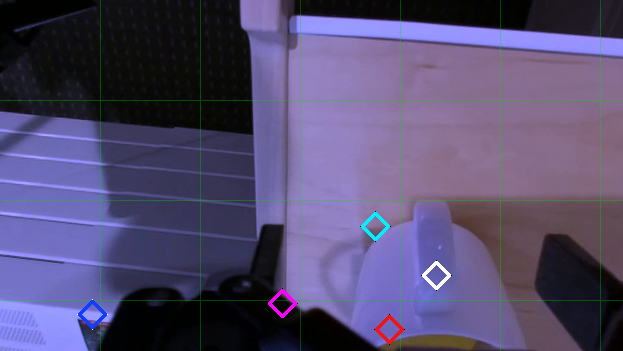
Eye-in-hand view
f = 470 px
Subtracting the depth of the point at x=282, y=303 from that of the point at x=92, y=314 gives 44 cm.
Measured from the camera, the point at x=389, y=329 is 23 cm away.
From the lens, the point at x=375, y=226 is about 31 cm away.
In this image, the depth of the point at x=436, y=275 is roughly 23 cm.
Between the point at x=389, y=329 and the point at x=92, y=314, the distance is 44 cm.
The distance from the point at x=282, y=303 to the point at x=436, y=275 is 14 cm.
